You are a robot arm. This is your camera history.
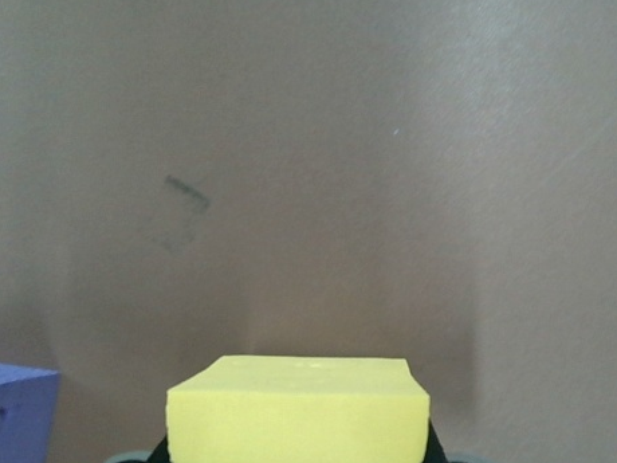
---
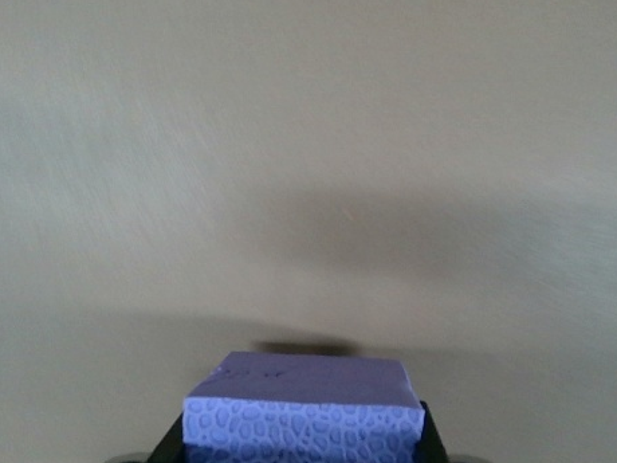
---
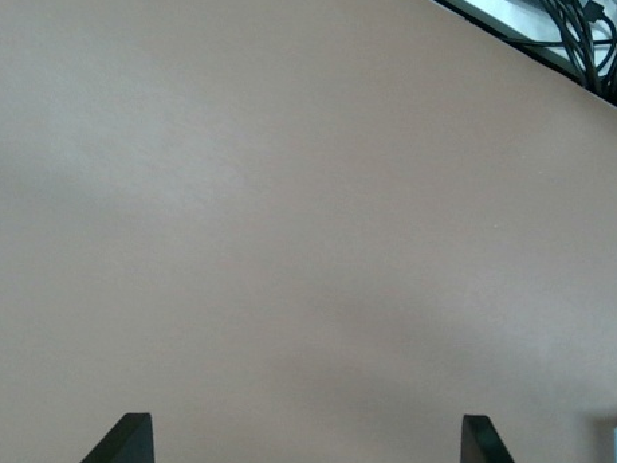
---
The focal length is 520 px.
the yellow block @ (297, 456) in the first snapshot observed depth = 12.1 cm.
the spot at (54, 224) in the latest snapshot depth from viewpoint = 45.0 cm.
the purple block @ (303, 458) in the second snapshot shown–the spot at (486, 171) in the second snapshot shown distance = 12.8 cm.
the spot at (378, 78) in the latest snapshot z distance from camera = 46.1 cm.
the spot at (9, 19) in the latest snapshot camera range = 44.8 cm.
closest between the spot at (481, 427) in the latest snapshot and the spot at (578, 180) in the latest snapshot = The spot at (481, 427) in the latest snapshot.
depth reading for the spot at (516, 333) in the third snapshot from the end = 17.2 cm.
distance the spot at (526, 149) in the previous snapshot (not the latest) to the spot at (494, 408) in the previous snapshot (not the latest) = 10.4 cm.
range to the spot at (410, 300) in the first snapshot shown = 17.9 cm.
